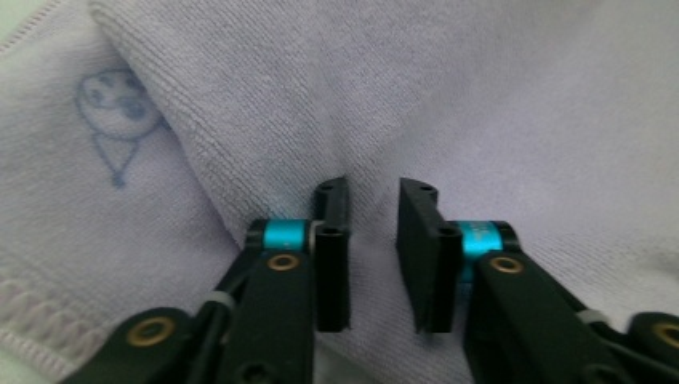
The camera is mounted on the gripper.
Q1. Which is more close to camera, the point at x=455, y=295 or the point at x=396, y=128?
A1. The point at x=455, y=295.

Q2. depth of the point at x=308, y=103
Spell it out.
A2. One hundred millimetres.

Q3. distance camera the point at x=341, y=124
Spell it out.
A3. One hundred nine millimetres.

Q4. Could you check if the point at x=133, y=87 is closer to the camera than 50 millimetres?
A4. Nope.

